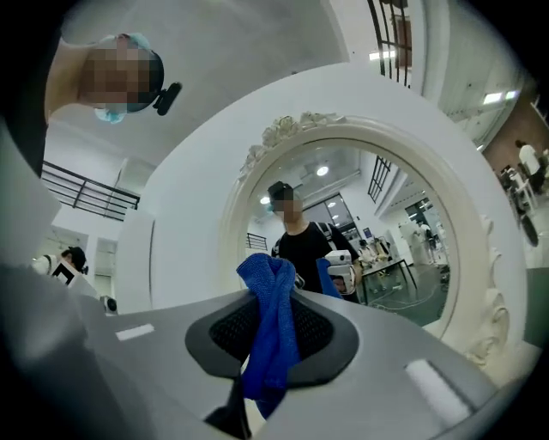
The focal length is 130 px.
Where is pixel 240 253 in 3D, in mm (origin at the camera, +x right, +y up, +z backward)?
(-87, -83, -330)

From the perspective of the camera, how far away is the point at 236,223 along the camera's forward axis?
0.328 m

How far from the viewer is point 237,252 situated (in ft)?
1.058

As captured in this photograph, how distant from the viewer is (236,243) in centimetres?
32.5

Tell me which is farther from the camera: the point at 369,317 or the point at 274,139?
the point at 274,139

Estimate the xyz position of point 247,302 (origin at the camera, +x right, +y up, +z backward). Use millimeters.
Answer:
(-18, -53, -78)

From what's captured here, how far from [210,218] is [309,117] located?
0.423 meters

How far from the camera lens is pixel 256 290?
0.304 feet

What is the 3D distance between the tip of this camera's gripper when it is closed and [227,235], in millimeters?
231

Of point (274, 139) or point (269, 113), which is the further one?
point (269, 113)

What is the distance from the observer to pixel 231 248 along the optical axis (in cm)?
31.0

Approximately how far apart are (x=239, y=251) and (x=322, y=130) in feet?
1.200

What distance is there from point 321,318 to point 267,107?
0.702 m

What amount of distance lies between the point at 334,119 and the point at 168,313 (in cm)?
39.1

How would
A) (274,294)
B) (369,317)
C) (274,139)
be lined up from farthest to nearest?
(274,139), (274,294), (369,317)

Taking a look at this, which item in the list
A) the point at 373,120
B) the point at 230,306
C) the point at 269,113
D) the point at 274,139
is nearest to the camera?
the point at 230,306

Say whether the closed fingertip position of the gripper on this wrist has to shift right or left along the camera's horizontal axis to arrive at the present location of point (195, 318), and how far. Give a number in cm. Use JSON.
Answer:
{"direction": "left", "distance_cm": 3.3}

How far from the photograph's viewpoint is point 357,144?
0.246 m

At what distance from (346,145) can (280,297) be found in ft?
1.145

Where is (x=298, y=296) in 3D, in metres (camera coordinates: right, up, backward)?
(0.018, -0.054, -0.086)

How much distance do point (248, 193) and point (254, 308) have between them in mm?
293

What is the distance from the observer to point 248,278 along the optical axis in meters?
0.098

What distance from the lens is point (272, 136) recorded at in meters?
0.302

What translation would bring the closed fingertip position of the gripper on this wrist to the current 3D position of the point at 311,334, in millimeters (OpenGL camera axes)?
(31, -17, 42)

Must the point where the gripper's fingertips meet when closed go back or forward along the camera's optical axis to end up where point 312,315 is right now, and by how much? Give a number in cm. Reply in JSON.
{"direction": "back", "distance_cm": 4.0}

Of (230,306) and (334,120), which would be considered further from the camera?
(334,120)

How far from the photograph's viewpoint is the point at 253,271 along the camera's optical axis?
0.323 feet
